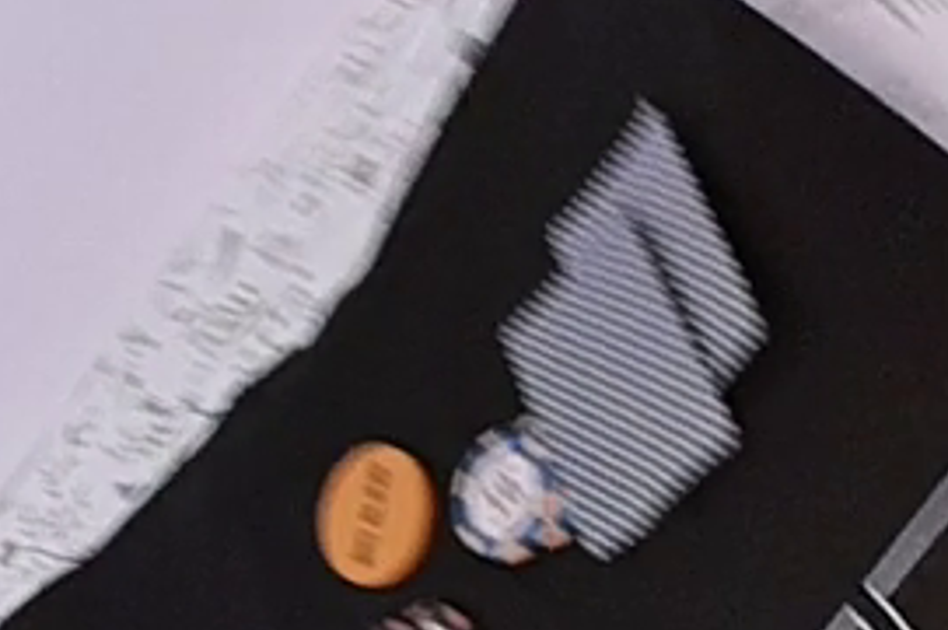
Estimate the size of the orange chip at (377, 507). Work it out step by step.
True size ≈ 5.1 cm
Endpoints: (377, 442), (377, 589)
Apparent size = 589 - 442 = 147 px
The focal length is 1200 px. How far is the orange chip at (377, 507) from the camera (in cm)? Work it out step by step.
Depth = focal length * true size / apparent size = 1200 * 5.1 / 147 = 41.6 cm
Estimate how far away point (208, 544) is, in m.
0.463
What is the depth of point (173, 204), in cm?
56.9
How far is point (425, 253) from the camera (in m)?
0.427
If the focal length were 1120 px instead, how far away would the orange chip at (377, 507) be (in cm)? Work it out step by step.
Depth = focal length * true size / apparent size = 1120 * 5.1 / 147 = 38.9 cm
